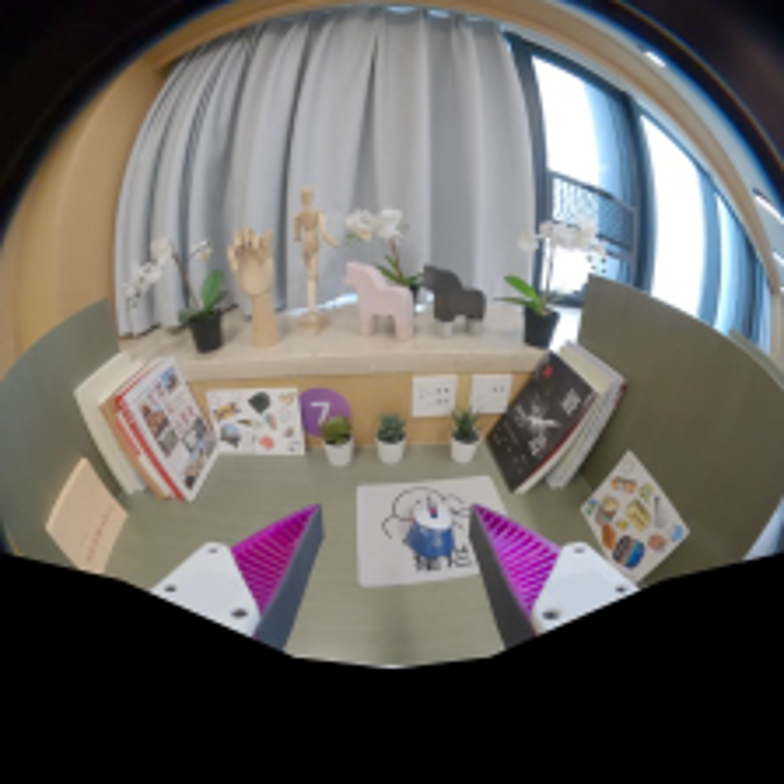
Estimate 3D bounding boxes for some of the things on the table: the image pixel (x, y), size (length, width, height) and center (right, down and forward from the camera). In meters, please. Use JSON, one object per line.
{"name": "white mouse pad", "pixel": [407, 533], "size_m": [0.264, 0.194, 0.045], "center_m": [0.076, 0.203, 0.456]}

